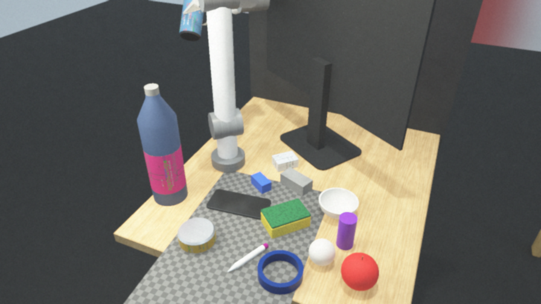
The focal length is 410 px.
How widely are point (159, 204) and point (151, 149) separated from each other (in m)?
0.171

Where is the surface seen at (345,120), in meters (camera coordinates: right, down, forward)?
(0.253, -0.106, 1.378)

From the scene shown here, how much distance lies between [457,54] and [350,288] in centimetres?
74.6

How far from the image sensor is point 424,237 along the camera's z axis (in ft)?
7.255

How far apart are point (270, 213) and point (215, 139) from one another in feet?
0.875

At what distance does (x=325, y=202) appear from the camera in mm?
1018

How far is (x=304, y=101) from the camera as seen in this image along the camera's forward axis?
144.4 cm

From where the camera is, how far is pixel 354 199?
1.004 meters

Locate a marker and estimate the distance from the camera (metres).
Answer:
(249, 257), 0.878 metres

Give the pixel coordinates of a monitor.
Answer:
[349,68]

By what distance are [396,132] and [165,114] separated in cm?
53.6

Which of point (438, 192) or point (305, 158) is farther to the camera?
point (438, 192)

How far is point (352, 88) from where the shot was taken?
104.0 cm

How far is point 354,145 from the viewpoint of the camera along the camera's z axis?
123.9 cm

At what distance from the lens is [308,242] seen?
92.7 centimetres

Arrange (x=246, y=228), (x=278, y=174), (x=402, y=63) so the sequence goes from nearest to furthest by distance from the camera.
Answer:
1. (x=402, y=63)
2. (x=246, y=228)
3. (x=278, y=174)

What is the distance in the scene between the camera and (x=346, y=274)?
0.796m

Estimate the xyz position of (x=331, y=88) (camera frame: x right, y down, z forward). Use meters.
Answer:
(0.167, -0.174, 1.109)

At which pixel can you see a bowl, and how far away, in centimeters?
[337, 202], 102.9 centimeters

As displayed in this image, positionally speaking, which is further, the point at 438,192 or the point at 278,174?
the point at 438,192
